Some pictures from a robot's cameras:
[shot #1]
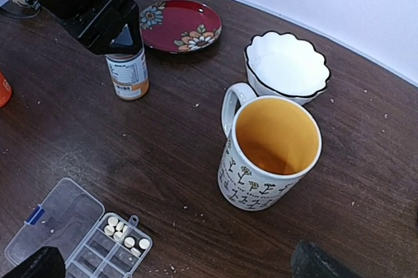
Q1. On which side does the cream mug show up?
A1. right

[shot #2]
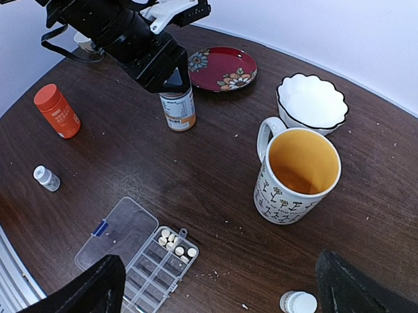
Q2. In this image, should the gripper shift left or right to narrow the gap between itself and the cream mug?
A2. right

